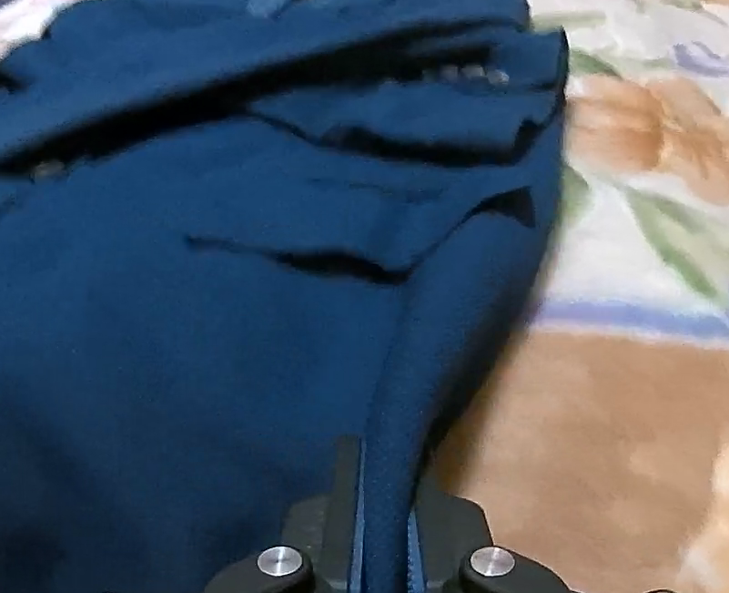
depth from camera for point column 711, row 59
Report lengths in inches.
15.2 inches or so.
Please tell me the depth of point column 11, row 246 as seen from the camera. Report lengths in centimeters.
Roughly 17.5 centimeters.
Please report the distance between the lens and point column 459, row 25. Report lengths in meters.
Approximately 0.301 meters.
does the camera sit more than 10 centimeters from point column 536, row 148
Yes
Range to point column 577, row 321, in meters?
The depth is 0.167 meters.
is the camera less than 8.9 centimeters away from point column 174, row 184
No
